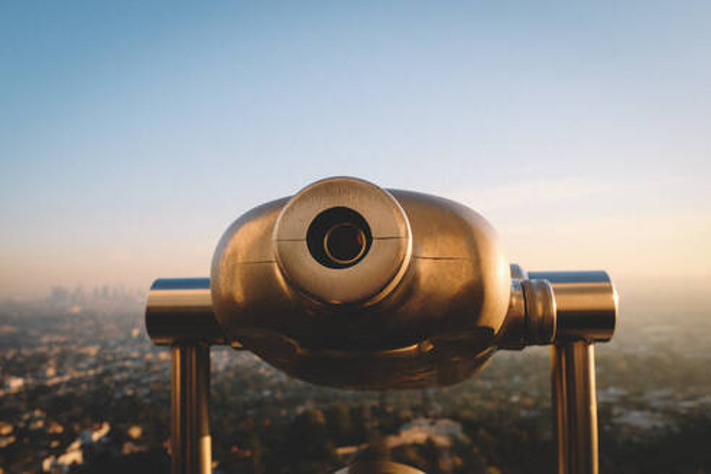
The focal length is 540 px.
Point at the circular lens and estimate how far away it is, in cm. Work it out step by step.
Pixel: (338, 237)
Edge pixels: (307, 242), (370, 234)
Size in the image = √((370 - 307)² + (242 - 234)²) = 64 px
Actual size ≈ 4.6 cm
Depth = focal length × actual size / size in the image = 540 × 4.6 / 64 = 38.8 cm
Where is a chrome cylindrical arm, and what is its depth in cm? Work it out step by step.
Pixel: (583, 304)
Edge pixels: (557, 272), (610, 338)
Size in the image = √((610 - 557)² + (338 - 272)²) = 85 px
Actual size ≈ 10.1 cm
Depth = focal length × actual size / size in the image = 540 × 10.1 / 85 = 64.2 cm
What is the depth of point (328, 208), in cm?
38.2
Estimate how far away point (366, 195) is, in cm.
38.3
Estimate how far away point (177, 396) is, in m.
0.722
